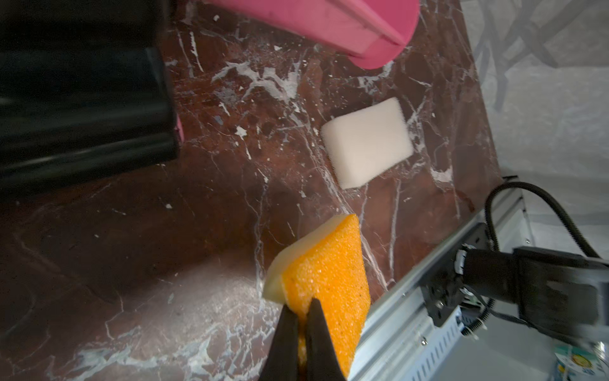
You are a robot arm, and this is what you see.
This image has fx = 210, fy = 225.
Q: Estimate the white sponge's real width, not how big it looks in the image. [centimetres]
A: 6.9
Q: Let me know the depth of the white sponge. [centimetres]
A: 23.3
